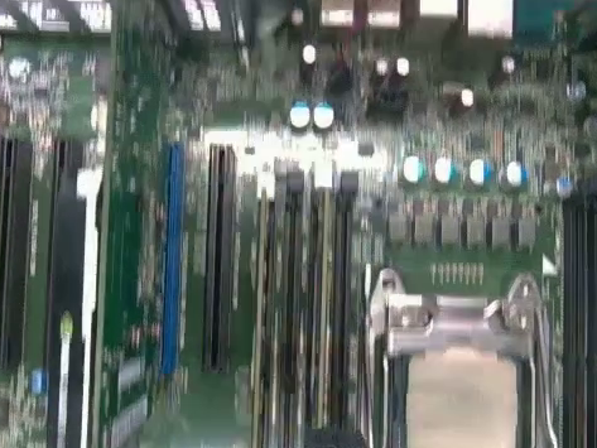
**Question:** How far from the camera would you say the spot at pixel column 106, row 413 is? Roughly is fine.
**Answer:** Looks like 13 centimetres.

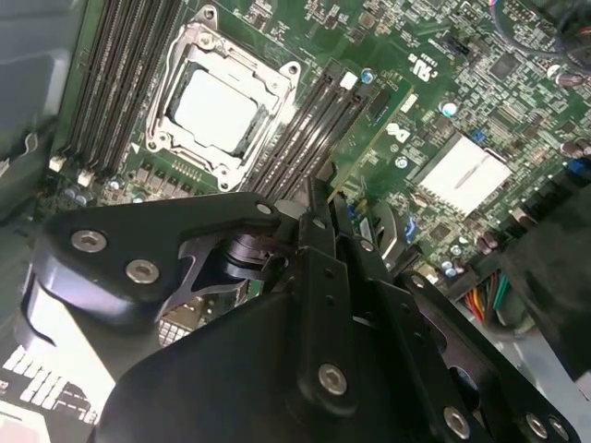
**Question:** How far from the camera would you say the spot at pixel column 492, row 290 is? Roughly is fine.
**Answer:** Looks like 26 centimetres.

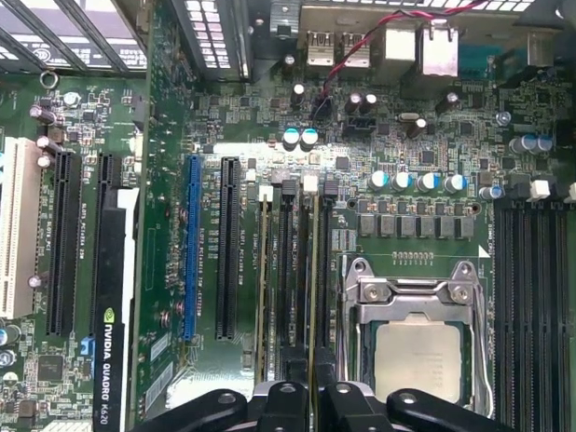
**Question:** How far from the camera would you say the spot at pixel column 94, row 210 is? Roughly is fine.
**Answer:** Looks like 19 centimetres.

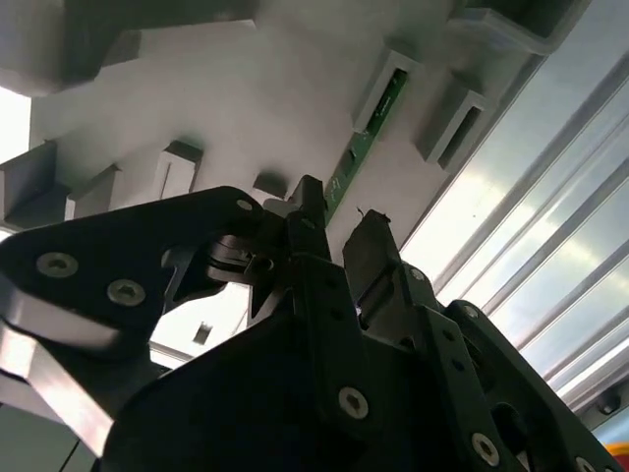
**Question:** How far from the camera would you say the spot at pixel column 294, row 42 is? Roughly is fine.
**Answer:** Looks like 17 centimetres.

